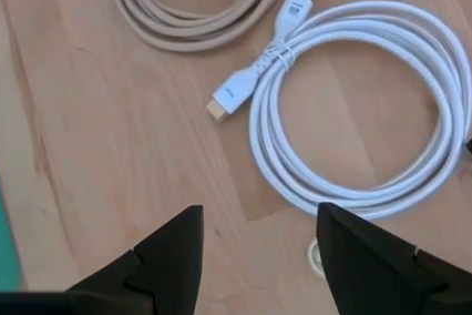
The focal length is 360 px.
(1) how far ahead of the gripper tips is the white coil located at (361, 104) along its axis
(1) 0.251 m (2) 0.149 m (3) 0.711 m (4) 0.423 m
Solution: (2)
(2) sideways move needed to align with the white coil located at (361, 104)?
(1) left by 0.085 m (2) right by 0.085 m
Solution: (2)
